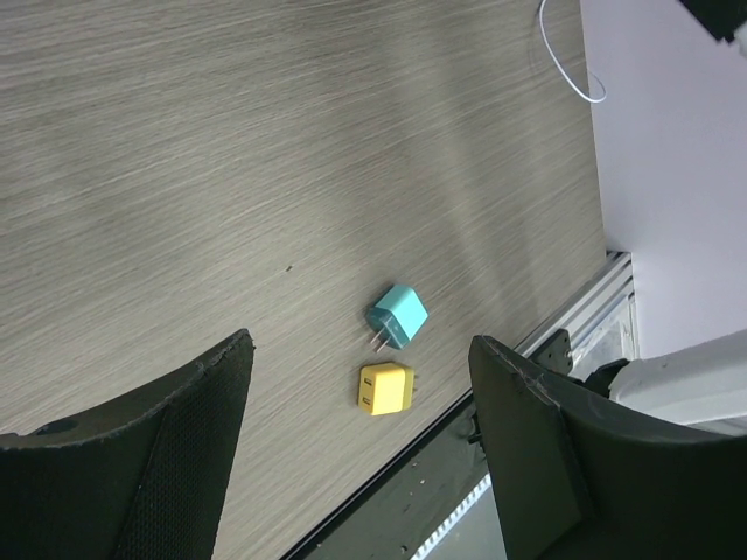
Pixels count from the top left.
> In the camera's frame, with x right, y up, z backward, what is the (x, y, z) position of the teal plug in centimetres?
(2.1, -2.9, -40.3)
